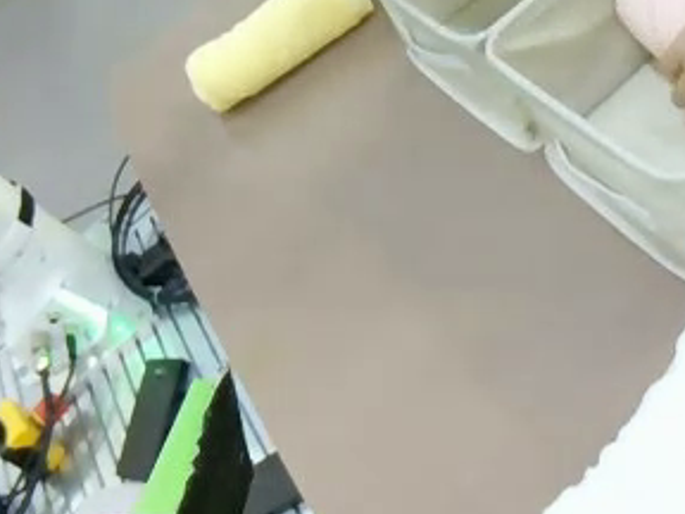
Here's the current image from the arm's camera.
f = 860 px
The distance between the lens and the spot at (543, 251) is 26.3 in.
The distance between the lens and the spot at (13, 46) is 140.4 in.
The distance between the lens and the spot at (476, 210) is 28.4 in.
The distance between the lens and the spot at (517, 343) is 25.2 in.
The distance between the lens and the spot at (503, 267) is 26.8 in.
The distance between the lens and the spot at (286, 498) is 33.1 in.
